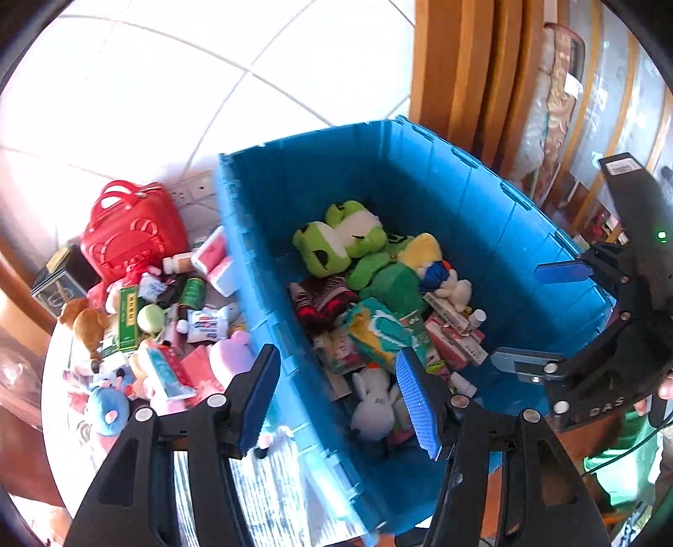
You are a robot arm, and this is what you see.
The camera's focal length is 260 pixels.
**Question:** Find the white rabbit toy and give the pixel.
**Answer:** (x=374, y=404)

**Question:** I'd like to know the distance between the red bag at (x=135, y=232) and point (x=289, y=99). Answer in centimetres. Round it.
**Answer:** 52 centimeters

